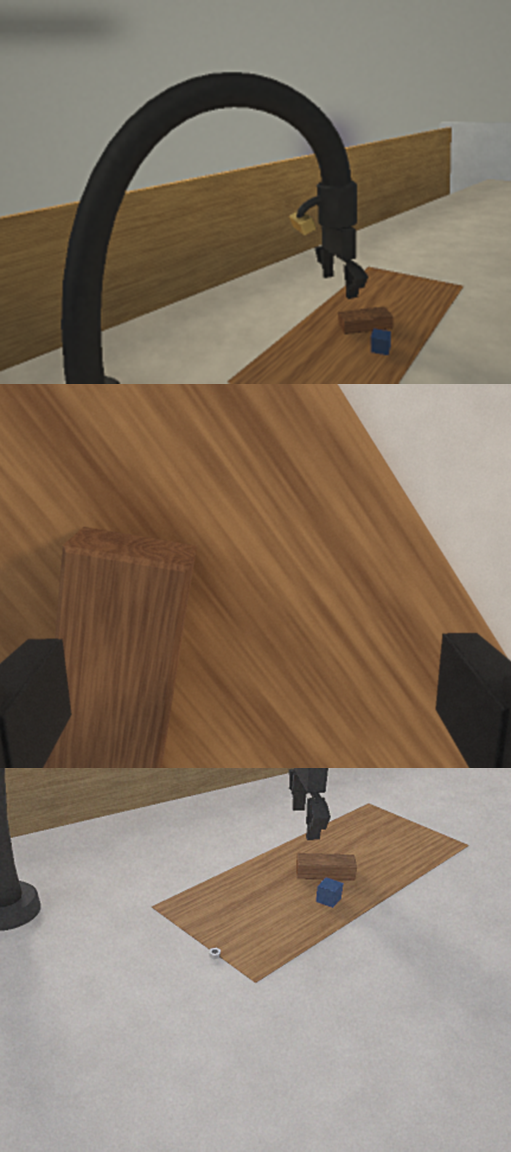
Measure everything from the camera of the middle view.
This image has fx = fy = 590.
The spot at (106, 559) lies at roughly 161 millimeters from the camera.
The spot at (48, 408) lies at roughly 172 millimeters from the camera.
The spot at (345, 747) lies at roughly 210 millimeters from the camera.
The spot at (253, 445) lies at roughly 177 millimeters from the camera.
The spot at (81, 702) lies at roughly 174 millimeters from the camera.
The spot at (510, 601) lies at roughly 196 millimeters from the camera.
